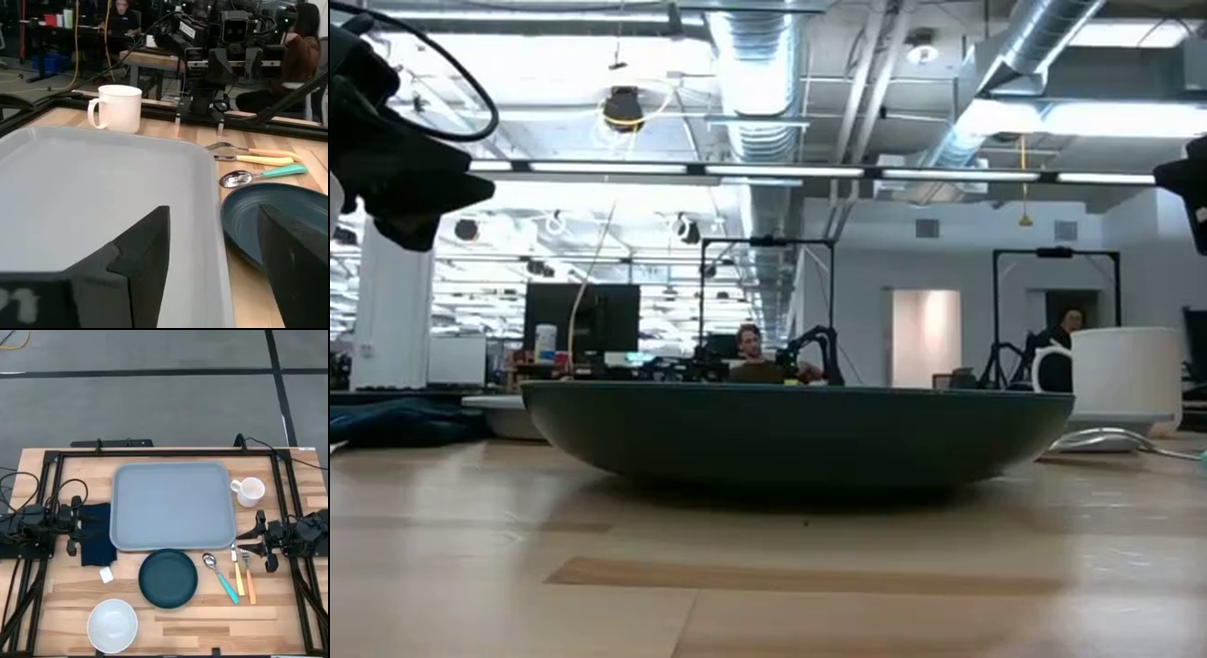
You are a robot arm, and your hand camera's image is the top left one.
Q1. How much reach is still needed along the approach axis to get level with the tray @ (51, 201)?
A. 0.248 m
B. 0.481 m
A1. A

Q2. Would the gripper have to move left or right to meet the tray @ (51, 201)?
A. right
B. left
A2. B

